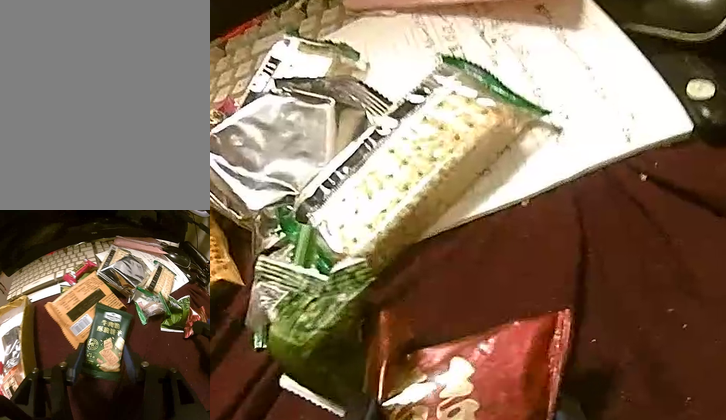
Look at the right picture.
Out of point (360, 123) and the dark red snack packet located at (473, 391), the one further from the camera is point (360, 123).
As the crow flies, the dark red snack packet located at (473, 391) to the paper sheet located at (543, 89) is fourteen centimetres.
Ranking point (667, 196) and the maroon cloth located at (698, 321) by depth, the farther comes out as point (667, 196).
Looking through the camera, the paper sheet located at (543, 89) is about twenty centimetres away.
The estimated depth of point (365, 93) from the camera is twenty-one centimetres.
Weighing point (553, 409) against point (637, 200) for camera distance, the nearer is point (553, 409).
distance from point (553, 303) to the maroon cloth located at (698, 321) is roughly five centimetres
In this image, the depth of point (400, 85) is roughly twenty-three centimetres.
